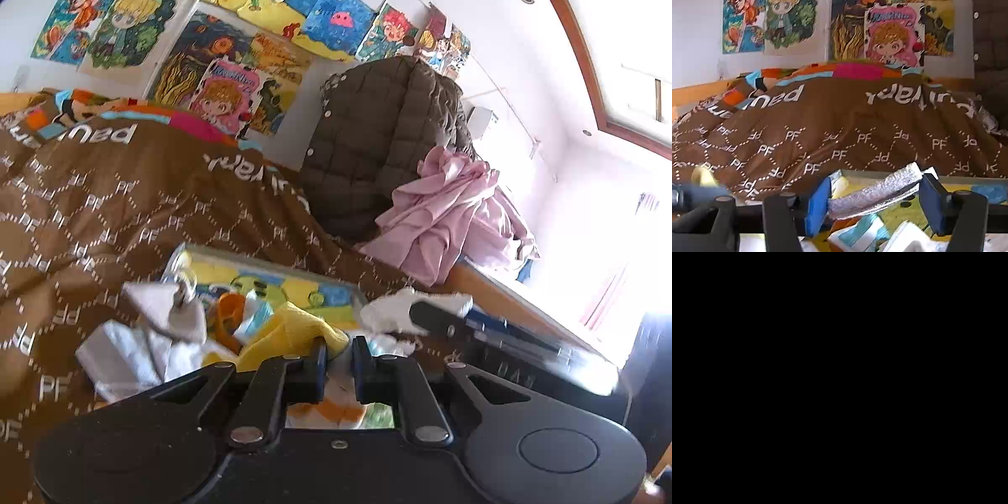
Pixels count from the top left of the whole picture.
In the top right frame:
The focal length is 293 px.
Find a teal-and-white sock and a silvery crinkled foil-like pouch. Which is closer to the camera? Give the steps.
Teal-and-white sock: at (863, 233), depth ≈ 35.9 cm
Silvery crinkled foil-like pouch: at (879, 191), depth ≈ 13.9 cm
Depths: 13.9 < 35.9
Closer to the camera: silvery crinkled foil-like pouch
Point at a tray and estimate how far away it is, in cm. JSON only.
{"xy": [1001, 183], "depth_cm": 47.5}
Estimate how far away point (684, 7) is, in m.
1.288
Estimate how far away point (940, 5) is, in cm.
115.4
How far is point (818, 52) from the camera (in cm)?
124.4
